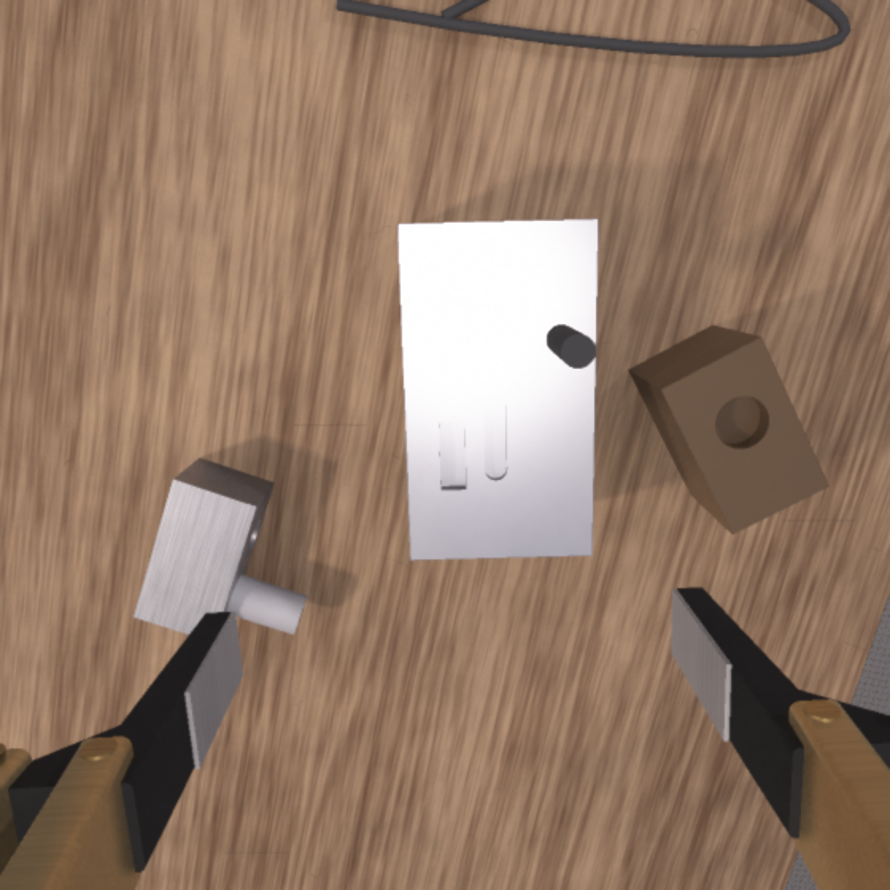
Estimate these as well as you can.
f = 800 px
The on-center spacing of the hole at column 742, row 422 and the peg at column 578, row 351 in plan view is 95 millimetres.
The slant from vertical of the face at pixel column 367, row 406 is 90°.
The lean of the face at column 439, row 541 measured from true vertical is 90°.
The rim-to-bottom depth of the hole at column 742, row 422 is 11 millimetres.
